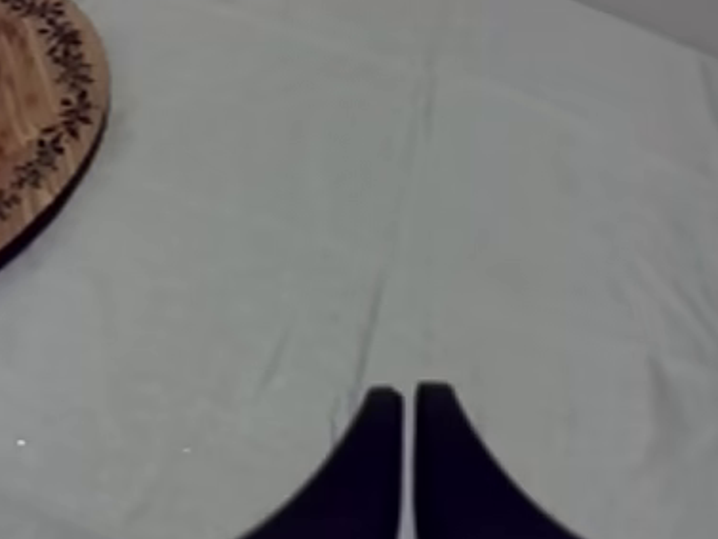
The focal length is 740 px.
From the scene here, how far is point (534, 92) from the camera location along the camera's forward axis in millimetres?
479

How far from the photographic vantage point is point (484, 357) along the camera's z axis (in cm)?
32.7

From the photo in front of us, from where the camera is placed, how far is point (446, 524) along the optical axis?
7.2 centimetres

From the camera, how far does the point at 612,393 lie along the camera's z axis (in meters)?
0.326

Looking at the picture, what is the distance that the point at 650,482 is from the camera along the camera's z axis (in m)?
0.297

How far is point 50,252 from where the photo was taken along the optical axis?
32.5cm

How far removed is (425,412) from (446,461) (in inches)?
0.60

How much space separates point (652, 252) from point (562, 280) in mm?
69

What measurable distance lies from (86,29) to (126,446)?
27.0 centimetres

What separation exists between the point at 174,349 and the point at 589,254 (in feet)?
0.725

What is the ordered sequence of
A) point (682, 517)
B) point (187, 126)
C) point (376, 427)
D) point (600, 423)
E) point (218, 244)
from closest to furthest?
point (376, 427), point (682, 517), point (600, 423), point (218, 244), point (187, 126)

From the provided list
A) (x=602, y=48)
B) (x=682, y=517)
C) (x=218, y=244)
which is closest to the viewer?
(x=682, y=517)

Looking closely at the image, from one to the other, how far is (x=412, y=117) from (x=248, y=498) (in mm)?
254

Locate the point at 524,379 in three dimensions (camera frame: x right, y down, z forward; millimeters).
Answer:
(73, 50, 323)

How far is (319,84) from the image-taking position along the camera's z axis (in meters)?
0.440

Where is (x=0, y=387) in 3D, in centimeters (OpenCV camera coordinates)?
(-14.6, 4.9, 27.4)

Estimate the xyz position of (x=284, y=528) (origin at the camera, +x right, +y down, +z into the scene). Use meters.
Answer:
(-0.007, 0.025, 0.068)

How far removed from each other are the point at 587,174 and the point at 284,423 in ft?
0.819

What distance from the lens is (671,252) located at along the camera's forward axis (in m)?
0.399

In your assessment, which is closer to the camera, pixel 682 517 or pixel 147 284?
pixel 682 517

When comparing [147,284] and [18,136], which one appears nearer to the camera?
[147,284]

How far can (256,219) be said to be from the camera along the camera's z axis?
0.360 m

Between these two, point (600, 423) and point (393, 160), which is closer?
point (600, 423)
